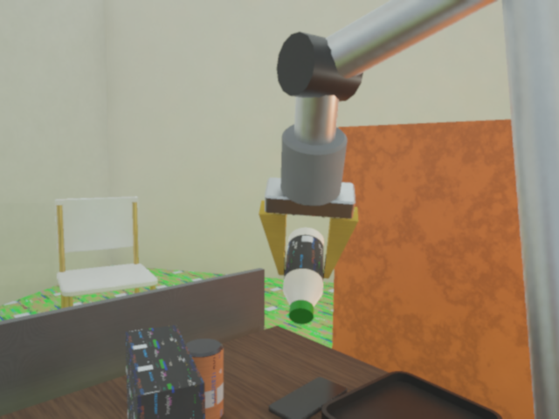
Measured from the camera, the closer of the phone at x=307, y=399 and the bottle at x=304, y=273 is the bottle.
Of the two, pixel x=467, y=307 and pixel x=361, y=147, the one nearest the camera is pixel x=467, y=307.
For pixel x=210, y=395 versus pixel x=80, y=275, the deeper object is pixel x=80, y=275.
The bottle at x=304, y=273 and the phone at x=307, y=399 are 0.341 metres apart.
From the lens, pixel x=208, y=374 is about 0.718 metres away.
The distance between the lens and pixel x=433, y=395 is 0.809 metres.
